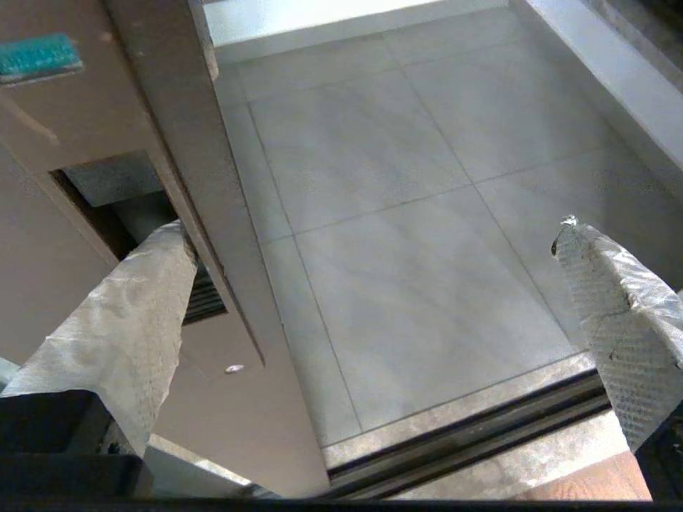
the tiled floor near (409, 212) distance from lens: 1.358 metres
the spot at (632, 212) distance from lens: 1.382 metres
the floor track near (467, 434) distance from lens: 1.071 metres
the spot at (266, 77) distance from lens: 1.566 metres
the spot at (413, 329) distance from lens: 1.208 metres
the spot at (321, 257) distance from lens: 1.285 metres
